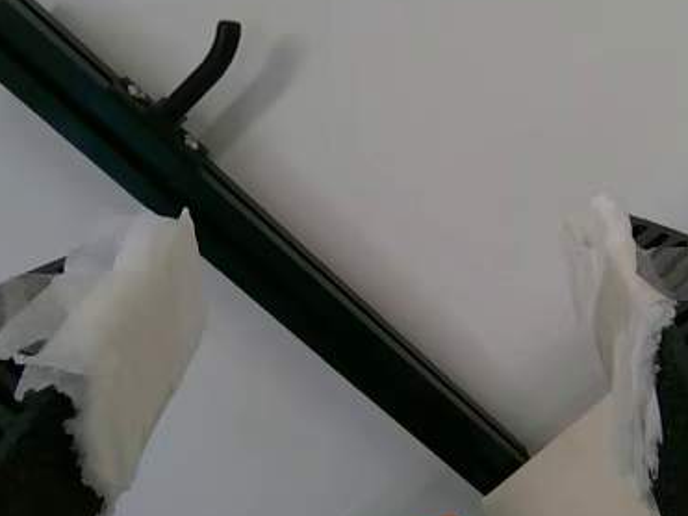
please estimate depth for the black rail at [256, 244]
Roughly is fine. 49 centimetres, roughly.
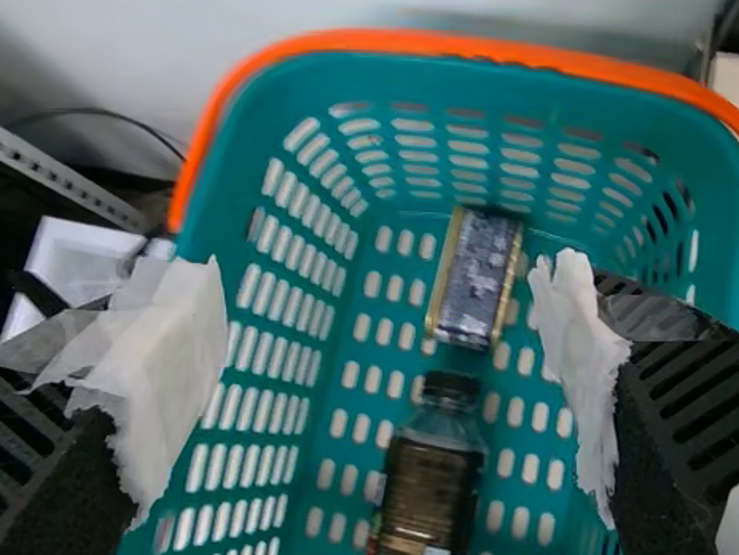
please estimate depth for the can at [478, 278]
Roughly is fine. 42 centimetres, roughly.
